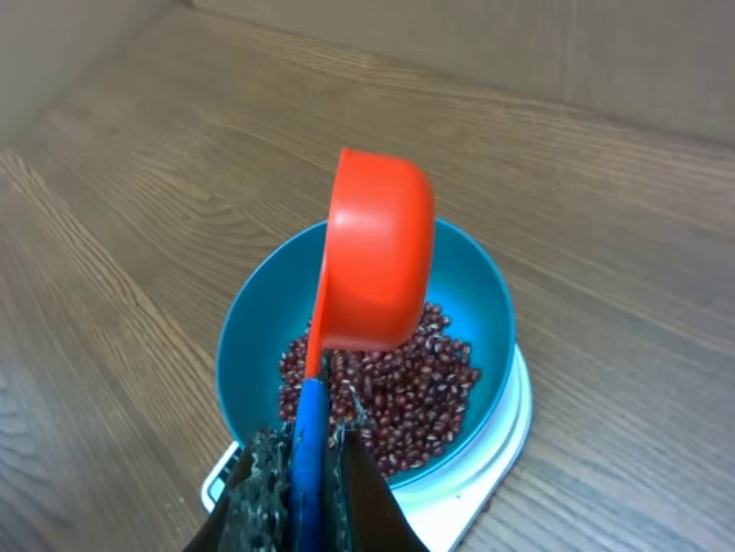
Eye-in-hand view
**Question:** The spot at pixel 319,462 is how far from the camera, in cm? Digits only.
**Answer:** 7.9

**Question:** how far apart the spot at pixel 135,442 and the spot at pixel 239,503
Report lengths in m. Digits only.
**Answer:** 0.387

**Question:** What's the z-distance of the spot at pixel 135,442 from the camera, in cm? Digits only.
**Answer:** 39.0

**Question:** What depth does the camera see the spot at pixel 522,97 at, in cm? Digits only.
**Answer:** 47.8

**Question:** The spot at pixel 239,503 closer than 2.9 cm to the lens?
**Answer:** No

